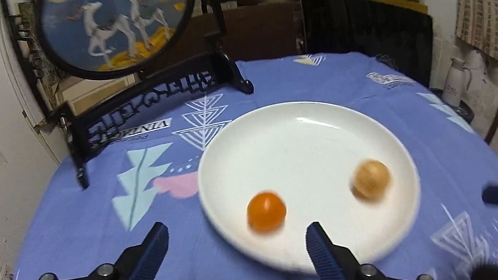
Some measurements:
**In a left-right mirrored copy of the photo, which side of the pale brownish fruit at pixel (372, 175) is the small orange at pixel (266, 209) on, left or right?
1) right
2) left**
1

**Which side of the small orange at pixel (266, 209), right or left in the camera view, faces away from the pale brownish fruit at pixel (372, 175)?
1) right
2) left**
2

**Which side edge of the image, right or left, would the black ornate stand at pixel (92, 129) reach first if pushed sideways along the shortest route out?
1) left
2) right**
1

